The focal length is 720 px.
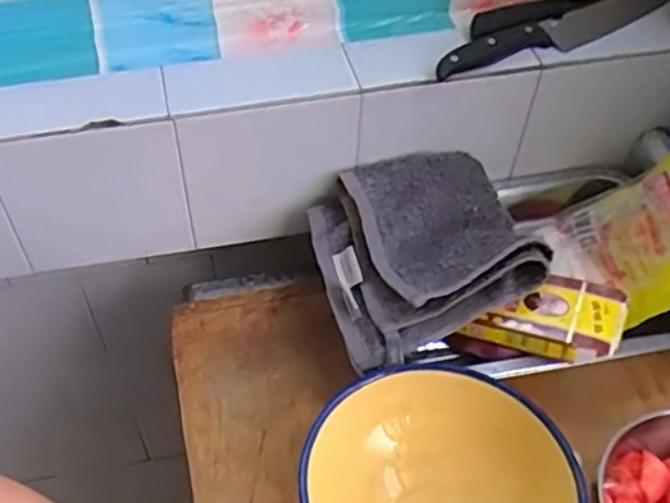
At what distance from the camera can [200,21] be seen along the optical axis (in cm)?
59.6

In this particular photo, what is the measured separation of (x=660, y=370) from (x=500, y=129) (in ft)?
0.780

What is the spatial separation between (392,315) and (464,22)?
0.262 meters

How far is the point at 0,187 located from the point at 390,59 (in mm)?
329

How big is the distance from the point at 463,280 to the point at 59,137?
321mm

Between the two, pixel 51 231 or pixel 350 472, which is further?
pixel 51 231

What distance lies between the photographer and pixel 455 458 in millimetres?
505

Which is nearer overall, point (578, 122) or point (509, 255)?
point (509, 255)

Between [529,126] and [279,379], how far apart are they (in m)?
0.303

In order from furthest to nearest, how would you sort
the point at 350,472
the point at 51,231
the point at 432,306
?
the point at 51,231
the point at 432,306
the point at 350,472

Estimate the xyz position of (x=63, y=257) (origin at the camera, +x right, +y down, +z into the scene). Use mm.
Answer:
(-245, 7, 634)

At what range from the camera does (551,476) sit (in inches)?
19.46

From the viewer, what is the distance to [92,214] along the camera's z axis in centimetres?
61.2

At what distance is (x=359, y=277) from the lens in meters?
0.584

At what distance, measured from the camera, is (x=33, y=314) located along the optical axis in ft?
2.628

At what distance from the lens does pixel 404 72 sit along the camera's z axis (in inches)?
23.51

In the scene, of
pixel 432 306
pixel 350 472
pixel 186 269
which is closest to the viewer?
pixel 350 472

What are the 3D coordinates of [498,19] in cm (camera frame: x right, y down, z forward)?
(13.1, -18.6, 62.2)

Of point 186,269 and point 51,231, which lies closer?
point 51,231

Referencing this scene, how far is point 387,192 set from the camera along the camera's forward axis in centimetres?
60.1

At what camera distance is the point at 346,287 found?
0.579 metres

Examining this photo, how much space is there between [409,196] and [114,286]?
14.59 inches

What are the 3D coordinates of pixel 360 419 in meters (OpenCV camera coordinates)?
(0.017, 0.118, 0.498)
